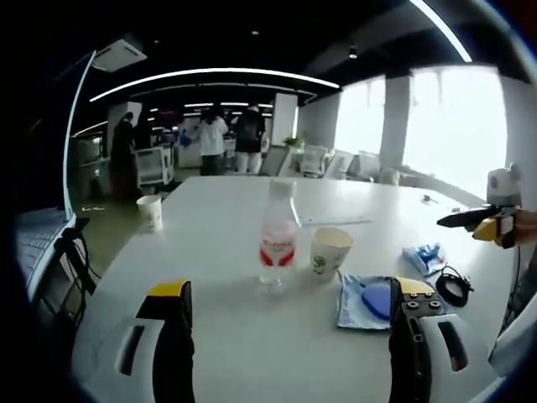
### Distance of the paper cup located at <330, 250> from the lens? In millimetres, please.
The paper cup located at <330, 250> appears at a camera distance of 261mm.

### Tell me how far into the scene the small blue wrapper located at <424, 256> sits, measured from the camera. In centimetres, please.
The small blue wrapper located at <424, 256> is at a depth of 32.3cm.

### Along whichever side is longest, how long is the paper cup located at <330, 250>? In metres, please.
The estimate for the length of the paper cup located at <330, 250> is 0.089m.

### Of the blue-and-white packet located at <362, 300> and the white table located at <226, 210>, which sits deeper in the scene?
Between the blue-and-white packet located at <362, 300> and the white table located at <226, 210>, the greater distance from the camera belongs to the white table.

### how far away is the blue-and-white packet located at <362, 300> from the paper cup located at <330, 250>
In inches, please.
A straight line from the paper cup located at <330, 250> to the blue-and-white packet located at <362, 300> would be 4.1in long.

